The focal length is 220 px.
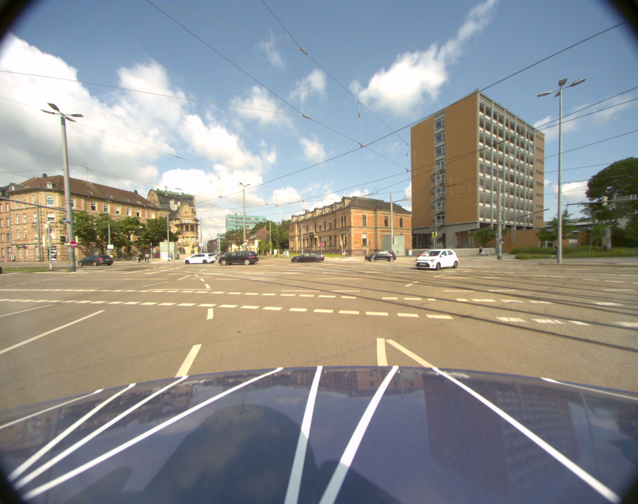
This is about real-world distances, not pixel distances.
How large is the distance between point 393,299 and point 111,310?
8.83 m

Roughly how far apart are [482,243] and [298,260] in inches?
1952

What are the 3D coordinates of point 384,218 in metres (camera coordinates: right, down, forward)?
(14.66, -8.18, 51.21)

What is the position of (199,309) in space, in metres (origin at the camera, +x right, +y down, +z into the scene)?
(-3.56, 1.60, 6.59)

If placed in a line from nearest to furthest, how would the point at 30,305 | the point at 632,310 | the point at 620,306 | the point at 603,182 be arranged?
1. the point at 632,310
2. the point at 620,306
3. the point at 30,305
4. the point at 603,182

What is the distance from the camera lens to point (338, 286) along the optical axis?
10.3m

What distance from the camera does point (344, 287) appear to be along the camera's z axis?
1012 cm

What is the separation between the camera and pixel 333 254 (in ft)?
162

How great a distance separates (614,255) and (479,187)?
26.6 m

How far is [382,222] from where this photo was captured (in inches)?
2007

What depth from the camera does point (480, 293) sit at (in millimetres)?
8189

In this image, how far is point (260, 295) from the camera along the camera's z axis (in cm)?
860

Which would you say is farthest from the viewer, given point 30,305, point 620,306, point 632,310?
point 30,305

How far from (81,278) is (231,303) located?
1614 centimetres

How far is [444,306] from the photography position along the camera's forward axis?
261 inches

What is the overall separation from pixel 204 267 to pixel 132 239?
54543 mm

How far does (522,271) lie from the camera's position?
14.3m

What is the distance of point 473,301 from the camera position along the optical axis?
23.3 feet

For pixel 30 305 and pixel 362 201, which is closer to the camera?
pixel 30 305

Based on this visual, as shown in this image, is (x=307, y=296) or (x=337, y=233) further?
(x=337, y=233)

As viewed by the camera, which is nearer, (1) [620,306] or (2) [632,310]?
(2) [632,310]

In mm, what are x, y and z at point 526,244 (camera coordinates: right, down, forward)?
(44423, -2070, 48184)

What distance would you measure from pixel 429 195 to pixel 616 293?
6064 cm
